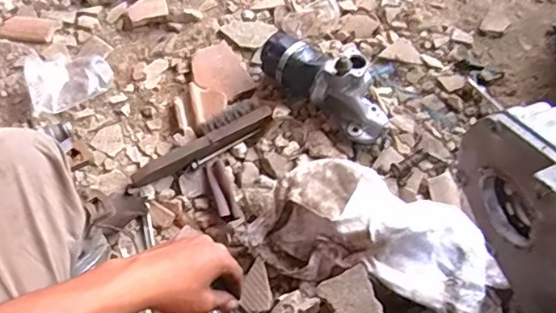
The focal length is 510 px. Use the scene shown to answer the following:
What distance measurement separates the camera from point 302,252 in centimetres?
70.8

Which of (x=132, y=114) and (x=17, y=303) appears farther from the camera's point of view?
(x=132, y=114)

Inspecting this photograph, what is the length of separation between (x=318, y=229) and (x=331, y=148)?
160mm

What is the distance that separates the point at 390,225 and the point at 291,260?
146mm

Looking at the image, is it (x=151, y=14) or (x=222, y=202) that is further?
(x=151, y=14)

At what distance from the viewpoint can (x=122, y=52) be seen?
34.18 inches

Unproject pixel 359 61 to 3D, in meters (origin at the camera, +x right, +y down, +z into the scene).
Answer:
(0.127, -0.149, 0.791)

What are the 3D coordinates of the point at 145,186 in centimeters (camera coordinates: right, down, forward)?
(-19.7, 4.5, 75.0)

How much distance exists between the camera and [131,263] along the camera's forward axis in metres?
0.442

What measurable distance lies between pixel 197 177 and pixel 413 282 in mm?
345

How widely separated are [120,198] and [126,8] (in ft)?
1.213

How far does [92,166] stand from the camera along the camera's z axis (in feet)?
2.523

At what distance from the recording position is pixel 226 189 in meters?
0.736

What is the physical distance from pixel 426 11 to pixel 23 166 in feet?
2.547

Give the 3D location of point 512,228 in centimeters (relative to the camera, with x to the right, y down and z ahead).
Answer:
(22.6, 7.0, 48.7)

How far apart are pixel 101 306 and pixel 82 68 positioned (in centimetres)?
54.6

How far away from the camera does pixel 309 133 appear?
2.646 ft

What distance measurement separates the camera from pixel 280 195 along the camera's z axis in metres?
0.695

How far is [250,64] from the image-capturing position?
885 millimetres

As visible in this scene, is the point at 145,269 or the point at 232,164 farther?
the point at 232,164

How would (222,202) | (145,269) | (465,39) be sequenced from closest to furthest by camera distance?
(145,269)
(222,202)
(465,39)

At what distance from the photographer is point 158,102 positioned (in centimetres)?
84.0

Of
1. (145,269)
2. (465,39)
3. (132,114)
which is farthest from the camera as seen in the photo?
(465,39)
